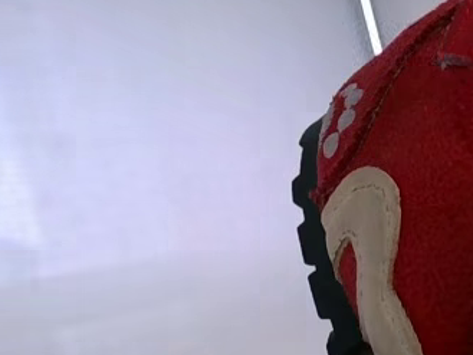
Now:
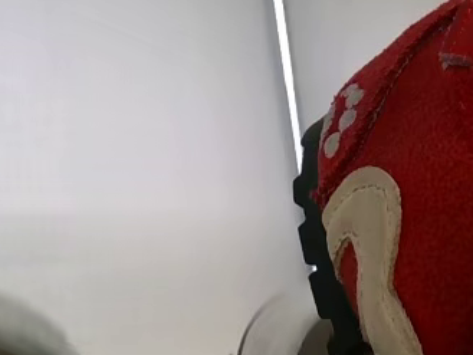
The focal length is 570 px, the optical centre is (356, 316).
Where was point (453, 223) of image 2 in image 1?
on the gripper
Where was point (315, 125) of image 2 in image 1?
on the gripper
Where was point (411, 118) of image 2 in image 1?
on the gripper
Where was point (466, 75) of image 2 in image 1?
on the gripper
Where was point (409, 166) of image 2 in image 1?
on the gripper
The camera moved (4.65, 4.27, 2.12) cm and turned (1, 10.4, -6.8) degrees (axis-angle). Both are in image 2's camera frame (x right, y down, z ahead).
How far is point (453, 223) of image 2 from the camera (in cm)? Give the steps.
In image 1: it moves with the camera, so can't triangulate
Depth by eye: about 7.1 cm
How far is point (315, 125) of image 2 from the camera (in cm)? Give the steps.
In image 1: it moves with the camera, so can't triangulate
Depth by eye: about 11.7 cm
